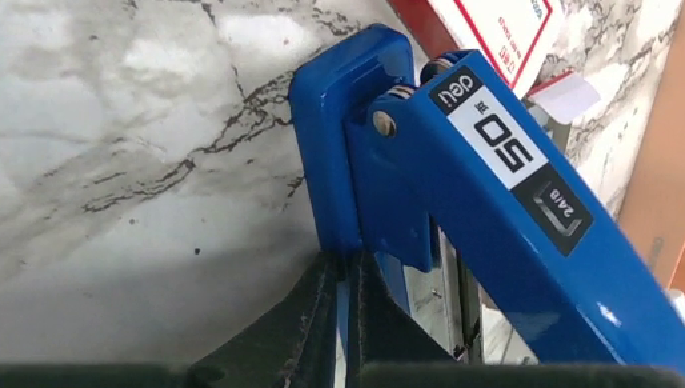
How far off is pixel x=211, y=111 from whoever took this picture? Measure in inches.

4.3 in

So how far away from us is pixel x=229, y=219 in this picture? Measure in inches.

4.8 in

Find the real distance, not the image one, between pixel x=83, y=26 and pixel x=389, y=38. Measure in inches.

2.5 in

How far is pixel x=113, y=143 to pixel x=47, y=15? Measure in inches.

0.9 in

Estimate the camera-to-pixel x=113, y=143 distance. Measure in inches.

3.8 in

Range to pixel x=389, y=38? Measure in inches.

5.0 in

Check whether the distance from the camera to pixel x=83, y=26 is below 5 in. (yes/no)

yes

